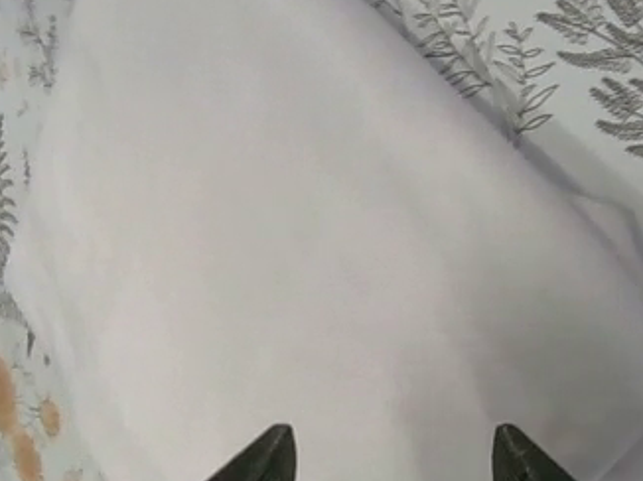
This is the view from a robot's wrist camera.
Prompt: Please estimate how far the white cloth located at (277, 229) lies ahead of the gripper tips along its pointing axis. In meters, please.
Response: Roughly 0.08 m.

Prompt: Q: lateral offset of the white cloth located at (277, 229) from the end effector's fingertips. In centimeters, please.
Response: 3 cm to the left.

